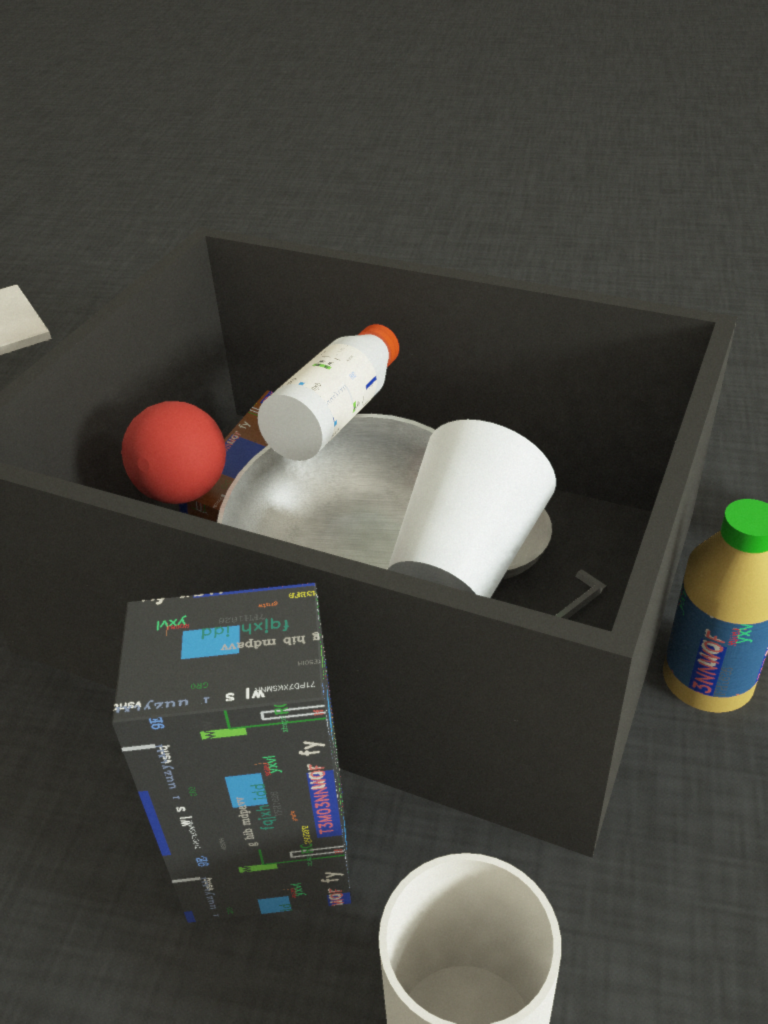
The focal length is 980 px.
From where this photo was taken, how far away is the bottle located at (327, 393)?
Its depth is about 596 mm.
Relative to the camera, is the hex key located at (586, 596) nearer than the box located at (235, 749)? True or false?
False.
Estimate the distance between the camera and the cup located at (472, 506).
I'd estimate 506 mm.
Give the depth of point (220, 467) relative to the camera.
About 634 mm.
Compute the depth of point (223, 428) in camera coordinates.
Its depth is about 836 mm.
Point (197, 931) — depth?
About 514 mm.
